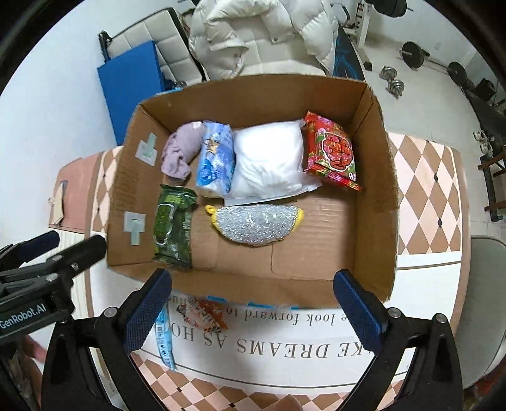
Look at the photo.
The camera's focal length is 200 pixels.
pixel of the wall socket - not found
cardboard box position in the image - (379, 177)
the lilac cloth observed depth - 268 mm
